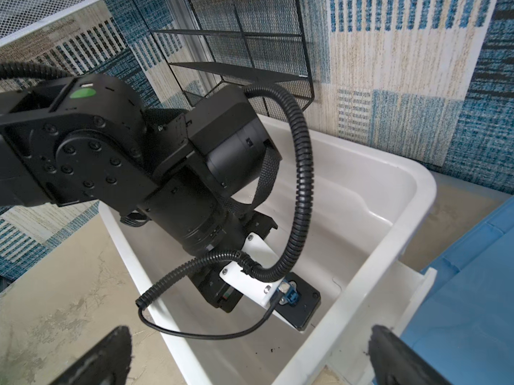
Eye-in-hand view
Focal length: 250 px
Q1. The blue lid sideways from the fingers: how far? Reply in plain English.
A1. I'd say 26.5 cm to the right.

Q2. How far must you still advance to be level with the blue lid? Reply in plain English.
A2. Roughly 10.8 cm.

